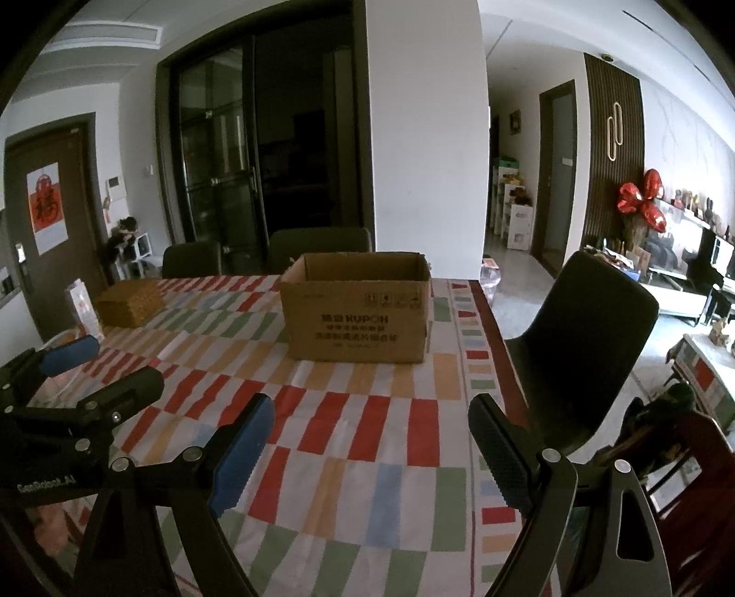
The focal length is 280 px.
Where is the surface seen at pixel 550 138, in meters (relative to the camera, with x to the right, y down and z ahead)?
(2.099, -2.098, 2.353)

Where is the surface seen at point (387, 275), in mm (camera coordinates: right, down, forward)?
(30, -79, 550)

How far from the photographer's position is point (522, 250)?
10.667 feet

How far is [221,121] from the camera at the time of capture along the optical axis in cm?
134.7

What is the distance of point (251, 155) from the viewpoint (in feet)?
4.747

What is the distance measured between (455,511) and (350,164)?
163.3 cm

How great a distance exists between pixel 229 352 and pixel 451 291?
544 millimetres

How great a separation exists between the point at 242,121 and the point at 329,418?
1851mm

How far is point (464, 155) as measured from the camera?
1213 millimetres

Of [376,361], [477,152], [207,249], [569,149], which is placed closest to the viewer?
[376,361]

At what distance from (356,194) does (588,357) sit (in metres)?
1.418

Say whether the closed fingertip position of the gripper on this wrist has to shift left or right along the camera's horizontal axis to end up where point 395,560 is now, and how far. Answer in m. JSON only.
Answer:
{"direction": "right", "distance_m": 0.023}

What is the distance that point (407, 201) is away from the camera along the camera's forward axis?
1.393 m

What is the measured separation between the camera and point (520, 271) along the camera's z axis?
270.0 centimetres

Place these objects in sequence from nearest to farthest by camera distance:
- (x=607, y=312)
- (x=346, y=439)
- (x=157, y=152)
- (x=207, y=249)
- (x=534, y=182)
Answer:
(x=346, y=439) → (x=607, y=312) → (x=207, y=249) → (x=157, y=152) → (x=534, y=182)

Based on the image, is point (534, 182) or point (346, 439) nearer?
point (346, 439)

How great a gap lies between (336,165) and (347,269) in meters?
1.275

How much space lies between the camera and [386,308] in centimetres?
42.3

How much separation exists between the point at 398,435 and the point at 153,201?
92.61 inches

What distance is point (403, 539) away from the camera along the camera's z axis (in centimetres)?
23.0

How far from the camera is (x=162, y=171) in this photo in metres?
1.449

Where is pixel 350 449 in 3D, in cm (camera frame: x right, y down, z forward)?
(-2.7, 17.2, 33.8)

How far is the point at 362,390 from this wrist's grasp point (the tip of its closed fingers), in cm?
31.3

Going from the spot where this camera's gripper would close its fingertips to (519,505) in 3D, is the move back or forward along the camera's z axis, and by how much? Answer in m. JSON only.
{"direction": "back", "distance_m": 0.064}

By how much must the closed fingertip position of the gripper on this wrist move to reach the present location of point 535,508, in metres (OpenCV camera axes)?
(0.044, 0.016, -0.075)

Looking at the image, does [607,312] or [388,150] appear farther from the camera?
[388,150]

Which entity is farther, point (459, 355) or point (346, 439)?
point (459, 355)
